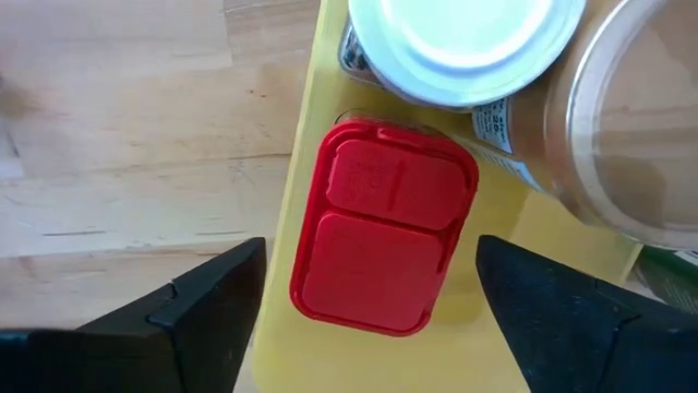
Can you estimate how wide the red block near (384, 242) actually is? approx. 4.6 cm
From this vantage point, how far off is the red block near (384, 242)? approx. 10.8 cm
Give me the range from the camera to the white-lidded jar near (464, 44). approx. 6.8 cm
